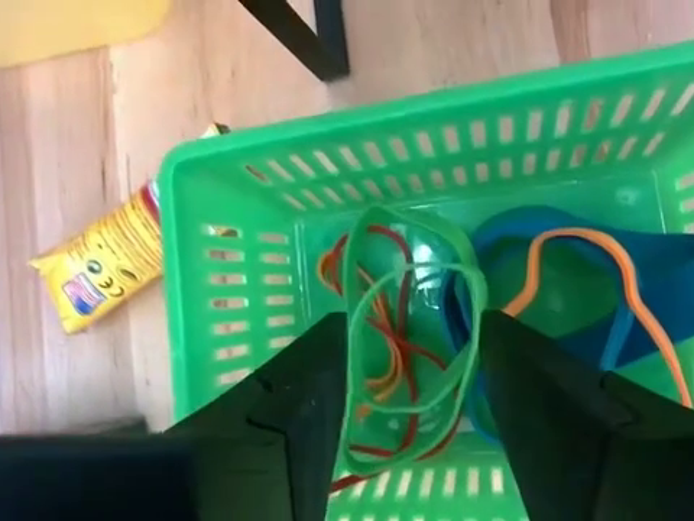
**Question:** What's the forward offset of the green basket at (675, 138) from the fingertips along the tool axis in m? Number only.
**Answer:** 0.038

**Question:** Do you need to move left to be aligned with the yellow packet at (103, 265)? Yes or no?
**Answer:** Yes

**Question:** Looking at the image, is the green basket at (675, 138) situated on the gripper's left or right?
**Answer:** right

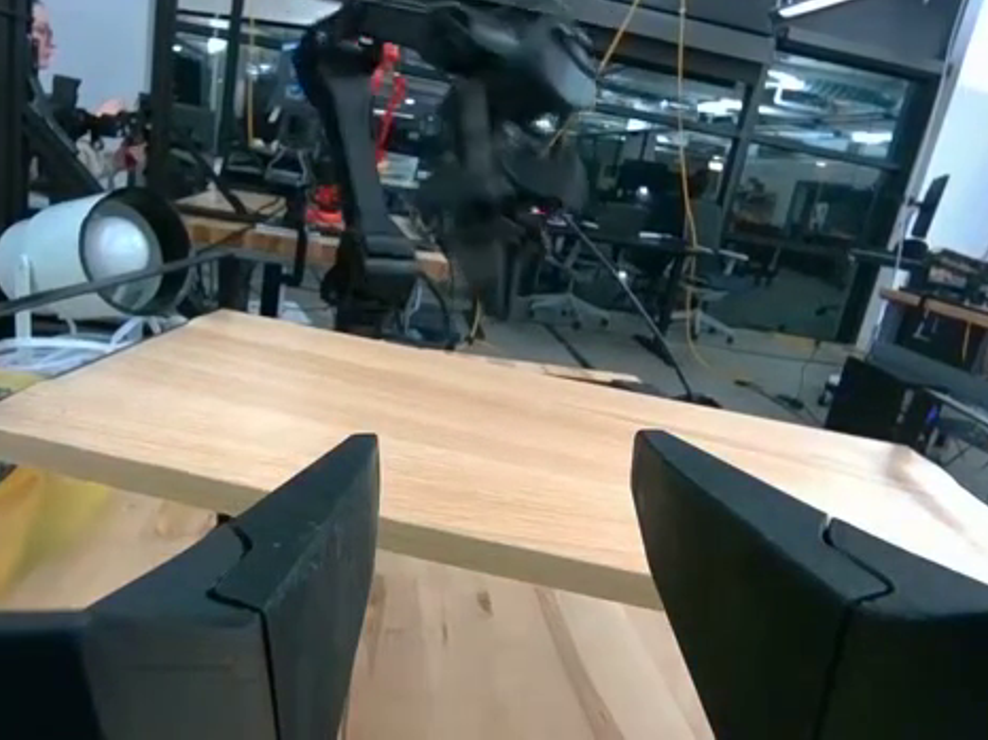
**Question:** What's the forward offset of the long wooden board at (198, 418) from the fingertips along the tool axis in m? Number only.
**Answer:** 0.145

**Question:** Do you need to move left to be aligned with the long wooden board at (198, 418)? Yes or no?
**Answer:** Yes

